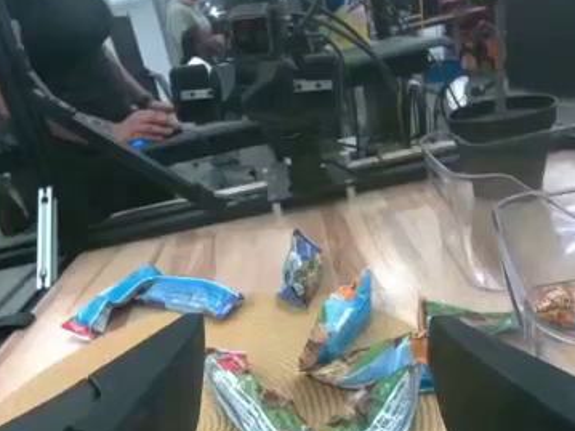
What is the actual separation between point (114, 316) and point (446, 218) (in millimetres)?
385

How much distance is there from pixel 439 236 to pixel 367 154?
31.7 cm

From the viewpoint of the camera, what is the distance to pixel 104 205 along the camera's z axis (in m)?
0.818

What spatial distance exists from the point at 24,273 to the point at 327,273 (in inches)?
19.65

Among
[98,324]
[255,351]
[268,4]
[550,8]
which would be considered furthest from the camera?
[550,8]

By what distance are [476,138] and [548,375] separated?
1.839ft

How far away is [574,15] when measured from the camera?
11.020 ft

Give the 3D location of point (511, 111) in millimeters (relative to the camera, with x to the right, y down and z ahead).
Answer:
(279, -129, 665)

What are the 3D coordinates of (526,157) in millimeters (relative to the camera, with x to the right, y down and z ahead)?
(267, -64, 595)

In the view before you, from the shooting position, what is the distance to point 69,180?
0.755 m

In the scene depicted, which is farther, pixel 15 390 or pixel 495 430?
pixel 15 390

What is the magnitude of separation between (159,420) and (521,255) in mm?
477

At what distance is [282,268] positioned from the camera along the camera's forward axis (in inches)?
22.51

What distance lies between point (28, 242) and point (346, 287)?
0.594 m

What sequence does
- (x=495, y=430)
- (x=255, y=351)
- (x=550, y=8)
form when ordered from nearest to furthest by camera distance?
1. (x=495, y=430)
2. (x=255, y=351)
3. (x=550, y=8)

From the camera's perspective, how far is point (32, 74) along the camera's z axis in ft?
2.286

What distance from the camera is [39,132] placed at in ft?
2.352

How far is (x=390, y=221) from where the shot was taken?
25.00 inches

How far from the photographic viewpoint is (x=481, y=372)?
0.084 meters

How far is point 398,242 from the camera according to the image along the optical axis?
0.571 m

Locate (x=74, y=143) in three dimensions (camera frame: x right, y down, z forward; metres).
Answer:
(-0.312, -0.105, 0.755)

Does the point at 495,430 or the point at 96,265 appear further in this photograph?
the point at 96,265

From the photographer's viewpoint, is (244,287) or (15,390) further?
(244,287)
